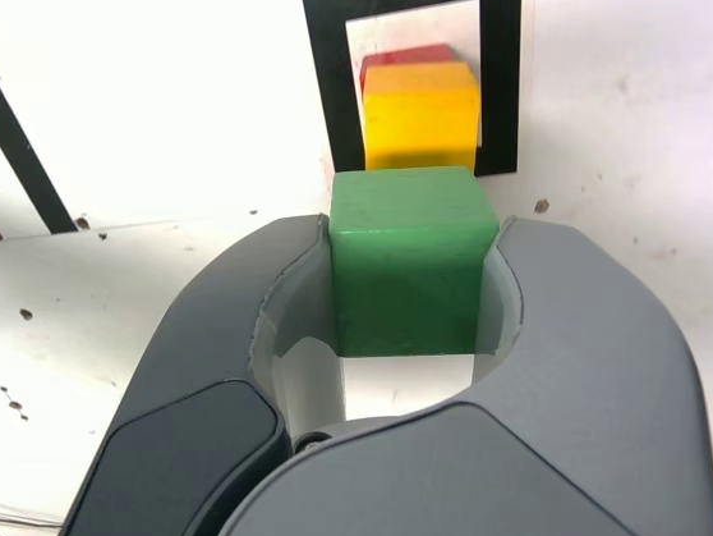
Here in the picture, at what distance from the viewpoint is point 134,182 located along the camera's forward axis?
11.24 inches

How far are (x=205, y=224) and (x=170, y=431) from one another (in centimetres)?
24.6

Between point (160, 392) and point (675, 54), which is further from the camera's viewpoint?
point (675, 54)

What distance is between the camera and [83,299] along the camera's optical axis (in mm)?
341

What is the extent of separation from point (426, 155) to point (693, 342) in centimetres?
26.8

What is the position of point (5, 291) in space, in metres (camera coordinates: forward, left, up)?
(0.340, 0.249, -0.016)

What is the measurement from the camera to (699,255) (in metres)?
0.30

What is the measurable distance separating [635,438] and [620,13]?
0.760 ft

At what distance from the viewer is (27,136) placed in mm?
272

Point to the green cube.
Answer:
(412, 260)

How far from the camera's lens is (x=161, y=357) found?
81 mm

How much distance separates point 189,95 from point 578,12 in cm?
19.1

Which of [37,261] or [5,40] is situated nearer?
[5,40]

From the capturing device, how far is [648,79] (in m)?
0.24

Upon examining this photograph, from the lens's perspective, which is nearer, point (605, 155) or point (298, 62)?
point (298, 62)

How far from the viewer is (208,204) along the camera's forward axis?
29.2 centimetres

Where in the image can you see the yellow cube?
[422, 118]

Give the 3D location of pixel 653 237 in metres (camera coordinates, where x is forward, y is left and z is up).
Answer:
(0.292, -0.170, 0.018)

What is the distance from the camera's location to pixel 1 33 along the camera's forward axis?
0.790 feet
